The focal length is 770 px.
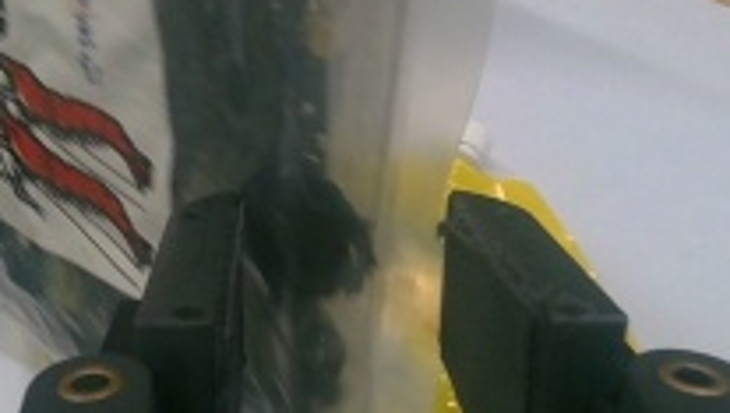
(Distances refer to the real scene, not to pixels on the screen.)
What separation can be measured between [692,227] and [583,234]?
44 millimetres

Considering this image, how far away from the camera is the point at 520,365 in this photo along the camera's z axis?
0.251ft

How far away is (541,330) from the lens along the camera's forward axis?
7.3 centimetres

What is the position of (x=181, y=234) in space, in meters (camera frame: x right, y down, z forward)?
(-0.022, 0.003, 0.089)

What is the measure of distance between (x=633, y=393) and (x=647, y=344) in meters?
0.236

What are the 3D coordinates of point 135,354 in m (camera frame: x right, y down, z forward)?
(-0.021, 0.014, 0.069)

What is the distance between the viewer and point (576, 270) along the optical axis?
0.271 ft

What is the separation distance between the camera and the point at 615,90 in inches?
15.73

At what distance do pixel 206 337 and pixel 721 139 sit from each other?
0.354 metres

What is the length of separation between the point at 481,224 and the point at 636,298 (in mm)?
230

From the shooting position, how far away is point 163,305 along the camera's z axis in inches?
2.84

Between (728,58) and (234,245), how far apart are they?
0.396 meters

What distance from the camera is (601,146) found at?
0.368 metres

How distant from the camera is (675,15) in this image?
45.0cm

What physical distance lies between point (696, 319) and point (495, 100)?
14.6 cm

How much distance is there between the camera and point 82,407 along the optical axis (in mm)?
60

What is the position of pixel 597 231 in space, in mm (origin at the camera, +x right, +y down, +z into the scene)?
(95, 10, 329)

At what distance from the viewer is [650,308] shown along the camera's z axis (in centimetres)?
30.0
